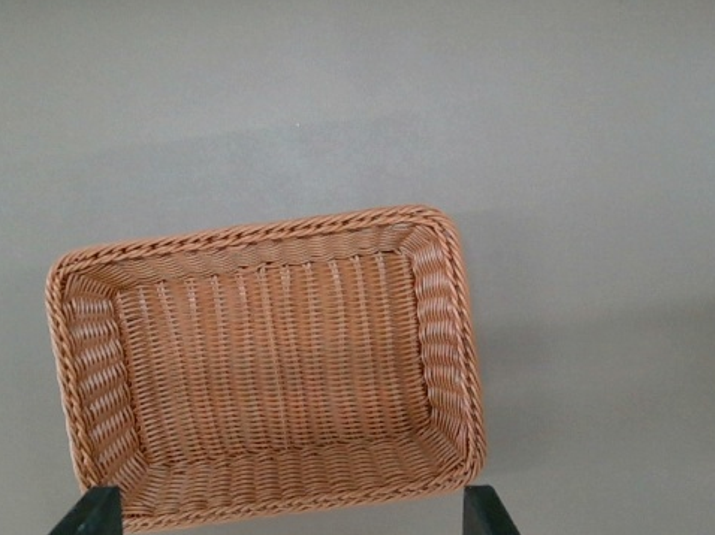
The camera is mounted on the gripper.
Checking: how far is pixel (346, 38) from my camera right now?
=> 524 millimetres.
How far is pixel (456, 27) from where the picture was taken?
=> 529 millimetres.
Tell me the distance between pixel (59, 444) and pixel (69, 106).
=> 312 millimetres.
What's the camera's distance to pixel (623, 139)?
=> 543 millimetres.
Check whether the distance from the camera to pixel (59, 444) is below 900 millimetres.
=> Yep.
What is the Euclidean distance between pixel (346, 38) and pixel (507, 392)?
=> 358 millimetres.
